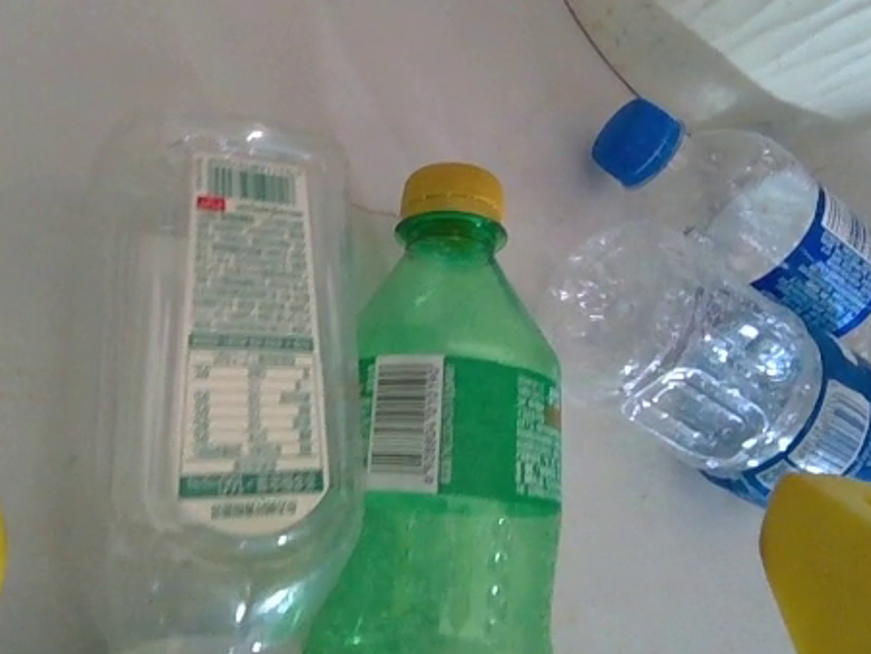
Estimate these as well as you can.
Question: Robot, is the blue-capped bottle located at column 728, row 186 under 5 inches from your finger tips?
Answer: no

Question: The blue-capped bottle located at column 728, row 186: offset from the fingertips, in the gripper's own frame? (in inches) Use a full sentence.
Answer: It's 5.1 inches right, 1.3 inches down and 7.5 inches forward in the gripper's frame.

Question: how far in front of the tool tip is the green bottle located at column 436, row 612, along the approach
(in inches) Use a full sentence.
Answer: In the gripper's forward direction, the gap from the tips to the green bottle located at column 436, row 612 measures 1.7 inches.

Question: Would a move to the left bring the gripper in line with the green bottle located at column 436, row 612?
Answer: no

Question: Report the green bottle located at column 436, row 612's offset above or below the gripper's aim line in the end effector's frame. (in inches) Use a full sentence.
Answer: Seen from the wrist camera, the green bottle located at column 436, row 612 sits off the gripper axis vertically, at 2.8 inches down.

